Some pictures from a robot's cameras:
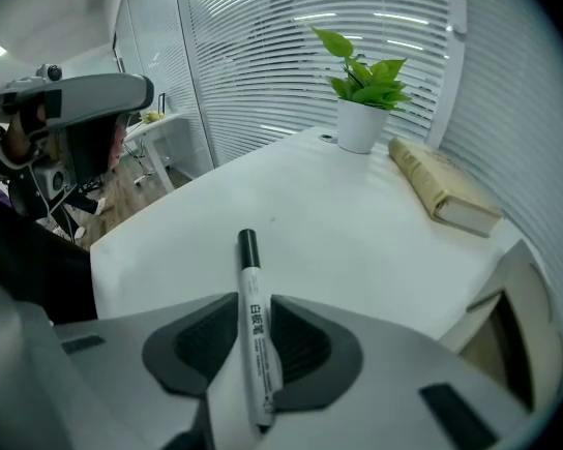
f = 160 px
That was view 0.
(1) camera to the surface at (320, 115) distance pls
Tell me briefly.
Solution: 17 inches from the camera.
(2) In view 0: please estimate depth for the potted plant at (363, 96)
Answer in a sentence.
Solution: The depth is 8 inches.
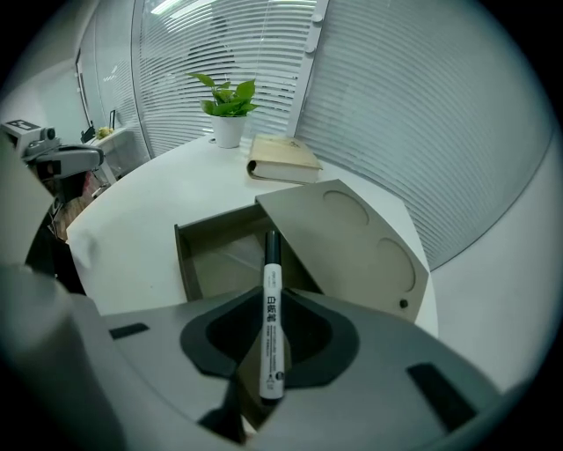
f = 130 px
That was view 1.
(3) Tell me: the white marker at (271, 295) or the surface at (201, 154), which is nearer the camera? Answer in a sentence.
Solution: The nearer one is the white marker at (271, 295).
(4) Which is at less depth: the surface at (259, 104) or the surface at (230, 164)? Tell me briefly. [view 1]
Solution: Closer: the surface at (230, 164)
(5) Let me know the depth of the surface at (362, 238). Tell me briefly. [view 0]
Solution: Looks like 6 inches.
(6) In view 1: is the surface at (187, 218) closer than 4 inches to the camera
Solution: no
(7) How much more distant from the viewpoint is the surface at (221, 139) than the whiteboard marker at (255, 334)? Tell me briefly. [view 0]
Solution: About 27 inches further away.
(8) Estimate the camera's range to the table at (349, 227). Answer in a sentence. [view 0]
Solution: Its depth is about 7 inches.
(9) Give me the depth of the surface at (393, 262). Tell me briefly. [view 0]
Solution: Looks like 5 inches.
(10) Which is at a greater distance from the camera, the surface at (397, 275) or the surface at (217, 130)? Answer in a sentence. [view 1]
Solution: It would be the surface at (217, 130).
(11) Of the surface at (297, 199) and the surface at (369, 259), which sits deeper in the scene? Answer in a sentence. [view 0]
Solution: It's the surface at (297, 199).
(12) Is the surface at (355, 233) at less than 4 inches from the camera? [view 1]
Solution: no
